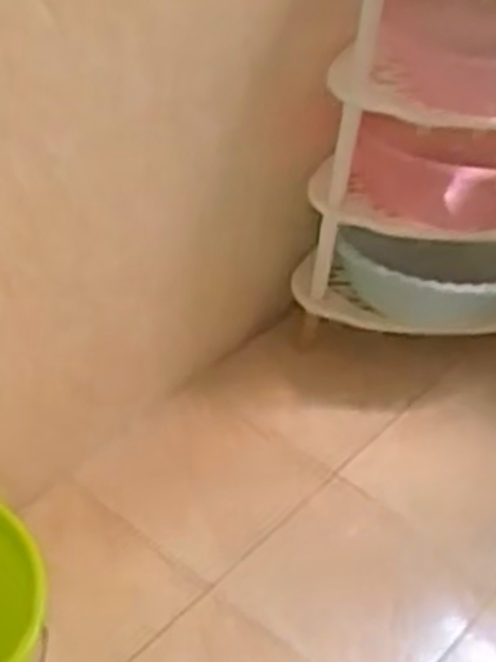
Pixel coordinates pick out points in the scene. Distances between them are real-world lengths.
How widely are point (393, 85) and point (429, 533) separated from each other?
67.1cm

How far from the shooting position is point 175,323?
166.9 cm

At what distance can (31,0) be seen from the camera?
1.117 metres

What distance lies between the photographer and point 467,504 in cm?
160.6

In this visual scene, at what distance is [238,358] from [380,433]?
28.8cm

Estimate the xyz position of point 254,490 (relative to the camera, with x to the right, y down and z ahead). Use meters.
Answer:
(0.009, 0.255, 1.666)

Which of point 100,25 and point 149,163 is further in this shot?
point 149,163

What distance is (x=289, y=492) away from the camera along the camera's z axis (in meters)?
1.670

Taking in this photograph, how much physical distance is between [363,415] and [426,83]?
53.1 cm

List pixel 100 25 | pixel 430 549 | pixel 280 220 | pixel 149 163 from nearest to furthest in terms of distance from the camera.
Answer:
pixel 100 25 < pixel 149 163 < pixel 430 549 < pixel 280 220

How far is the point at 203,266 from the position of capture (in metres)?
1.676

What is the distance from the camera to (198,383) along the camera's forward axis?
181.6 cm

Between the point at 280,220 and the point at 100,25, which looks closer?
the point at 100,25

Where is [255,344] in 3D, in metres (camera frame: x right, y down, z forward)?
(0.012, 0.026, 1.863)

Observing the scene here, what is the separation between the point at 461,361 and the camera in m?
1.843

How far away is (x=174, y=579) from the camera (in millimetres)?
1499

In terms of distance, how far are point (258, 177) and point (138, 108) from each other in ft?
1.325

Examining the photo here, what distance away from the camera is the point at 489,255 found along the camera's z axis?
67.61 inches

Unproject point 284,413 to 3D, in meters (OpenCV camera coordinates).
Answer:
(0.060, 0.140, 1.765)

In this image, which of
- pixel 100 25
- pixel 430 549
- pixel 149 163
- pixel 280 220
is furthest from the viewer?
pixel 280 220

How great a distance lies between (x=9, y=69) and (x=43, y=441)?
53.3cm

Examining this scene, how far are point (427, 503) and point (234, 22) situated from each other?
76.1 cm
